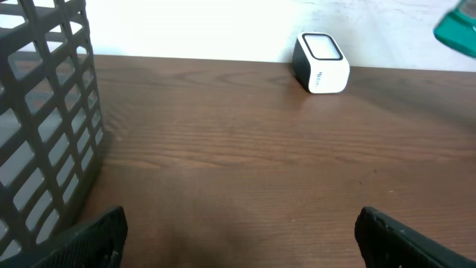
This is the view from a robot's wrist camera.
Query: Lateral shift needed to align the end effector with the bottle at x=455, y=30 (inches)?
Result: From here, 10.5 inches right.
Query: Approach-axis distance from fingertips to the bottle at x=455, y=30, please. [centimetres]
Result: Looks like 25.2 centimetres.
